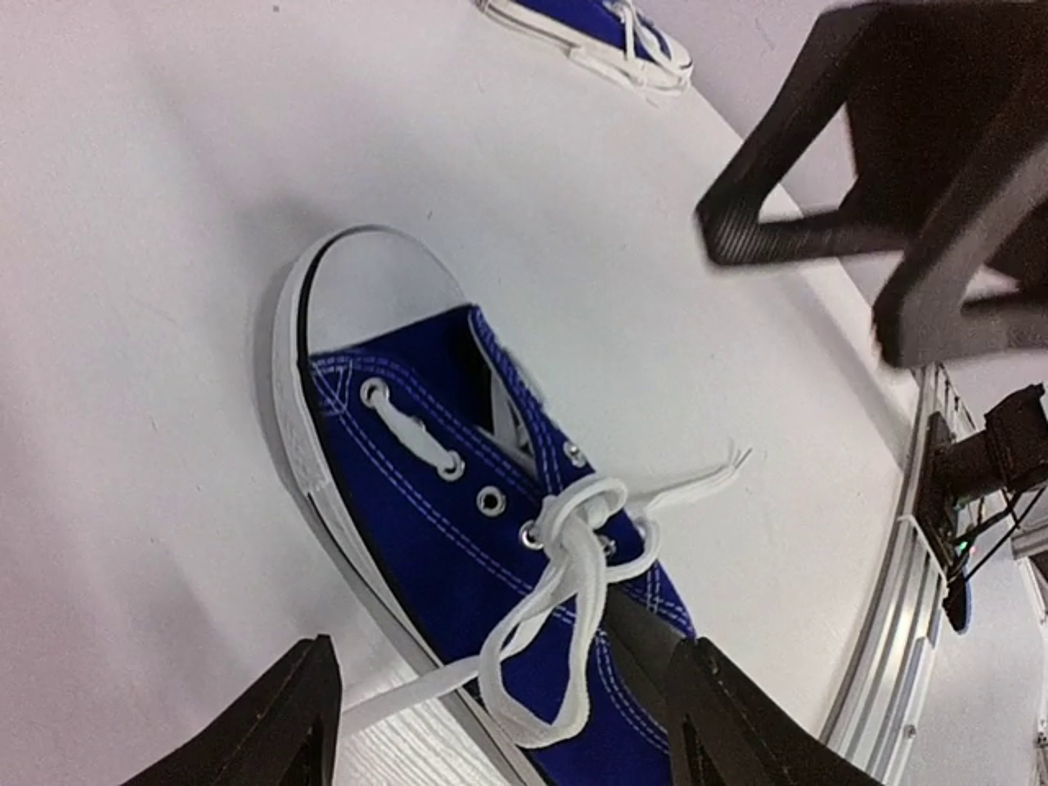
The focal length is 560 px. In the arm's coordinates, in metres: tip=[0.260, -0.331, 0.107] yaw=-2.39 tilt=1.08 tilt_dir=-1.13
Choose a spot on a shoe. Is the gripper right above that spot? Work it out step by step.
Shoe: at (511, 557)
Spot straight below the gripper: (366, 672)
Gap right in the picture ~ 0.033 m
Gap up in the picture ~ 0.037 m
Picture right, in the arm's axes = (cos(yaw), sin(yaw)) = (cos(-2.39), sin(-2.39)) = (-0.731, -0.683)
Picture up, in the arm's axes = (-sin(yaw), cos(yaw)) = (0.683, -0.731)
Move = gap right * picture right + gap up * picture up = 0.033 * (-0.731, -0.683) + 0.037 * (0.683, -0.731) = (0.001, -0.050) m
New position = tip + move = (0.260, -0.331) + (0.001, -0.050) = (0.261, -0.381) m
Distance to move = sqrt(0.001**2 + (-0.050)**2) = 0.050 m
Lined up (within 0.02 m)? 0.050 >= 0.02, so no
